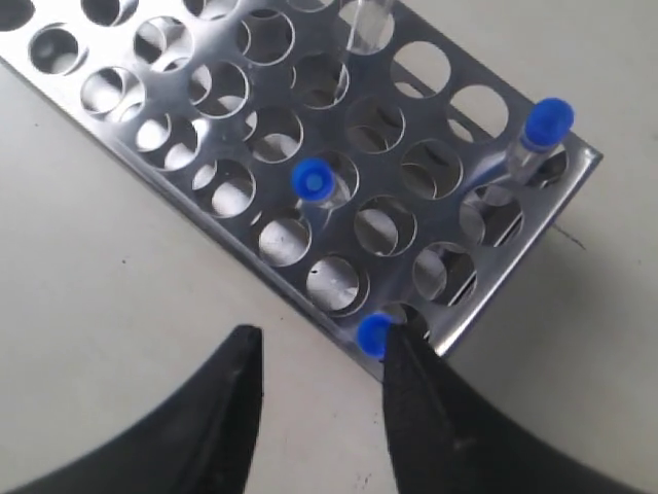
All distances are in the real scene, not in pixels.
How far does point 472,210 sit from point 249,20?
10.7cm

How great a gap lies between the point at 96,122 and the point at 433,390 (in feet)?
0.490

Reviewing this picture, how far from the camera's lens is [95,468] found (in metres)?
0.063

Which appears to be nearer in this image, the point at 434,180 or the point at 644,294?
the point at 434,180

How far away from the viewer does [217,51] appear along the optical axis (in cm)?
18.7

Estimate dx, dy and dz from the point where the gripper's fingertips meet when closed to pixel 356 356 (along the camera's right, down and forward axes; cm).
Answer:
(1.0, 1.1, 4.6)

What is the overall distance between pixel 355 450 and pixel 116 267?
5.83 inches

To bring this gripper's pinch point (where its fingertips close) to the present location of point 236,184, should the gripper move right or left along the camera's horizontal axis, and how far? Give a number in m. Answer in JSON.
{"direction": "left", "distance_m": 0.032}

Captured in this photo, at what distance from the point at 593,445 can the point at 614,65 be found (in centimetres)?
19.8

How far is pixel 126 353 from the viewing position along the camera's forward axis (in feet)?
0.820

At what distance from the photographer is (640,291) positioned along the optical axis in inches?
10.25

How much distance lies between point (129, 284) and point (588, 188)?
0.793 feet

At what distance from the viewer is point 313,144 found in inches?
7.15

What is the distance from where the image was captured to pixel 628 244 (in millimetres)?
264

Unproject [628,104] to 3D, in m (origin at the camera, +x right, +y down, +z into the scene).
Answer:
(0.162, -0.065, 0.275)

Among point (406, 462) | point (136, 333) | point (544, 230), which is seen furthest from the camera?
point (136, 333)

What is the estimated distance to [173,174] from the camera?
0.582ft

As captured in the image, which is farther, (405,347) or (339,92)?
(339,92)

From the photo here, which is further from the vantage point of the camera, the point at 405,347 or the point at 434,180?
the point at 434,180

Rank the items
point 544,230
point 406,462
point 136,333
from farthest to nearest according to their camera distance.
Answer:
point 136,333, point 544,230, point 406,462

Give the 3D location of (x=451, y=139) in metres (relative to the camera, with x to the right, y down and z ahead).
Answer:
(0.044, -0.031, 0.180)

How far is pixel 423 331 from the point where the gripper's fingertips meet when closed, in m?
0.060

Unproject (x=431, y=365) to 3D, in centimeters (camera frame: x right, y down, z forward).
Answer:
(2.0, 2.6, 9.6)

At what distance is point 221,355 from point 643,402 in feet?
0.795

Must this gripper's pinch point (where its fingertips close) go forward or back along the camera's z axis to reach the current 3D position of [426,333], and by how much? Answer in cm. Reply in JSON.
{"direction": "forward", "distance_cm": 4.9}

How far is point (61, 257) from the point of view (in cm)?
25.6

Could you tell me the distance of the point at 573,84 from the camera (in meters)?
0.277
